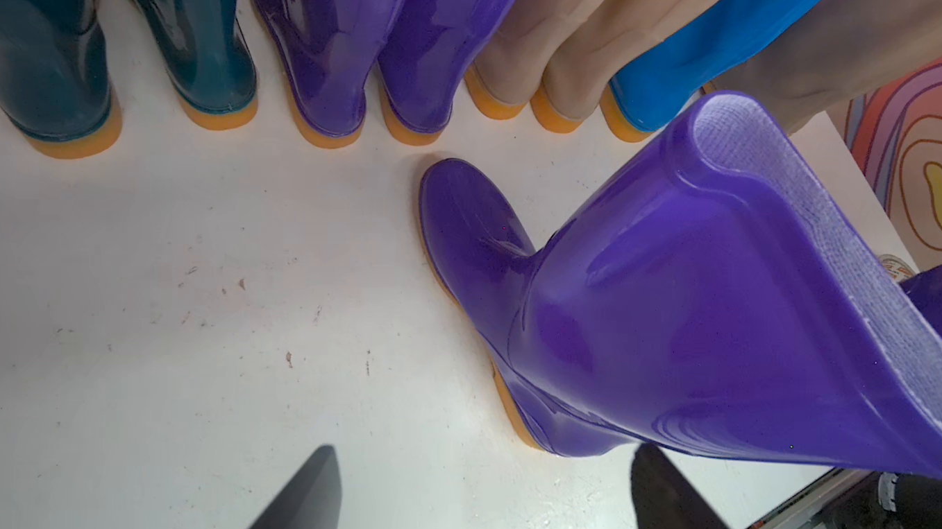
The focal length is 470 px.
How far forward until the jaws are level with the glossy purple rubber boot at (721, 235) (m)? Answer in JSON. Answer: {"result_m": 0.095}
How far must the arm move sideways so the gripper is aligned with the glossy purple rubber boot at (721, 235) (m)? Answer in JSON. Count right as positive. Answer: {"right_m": 0.092}
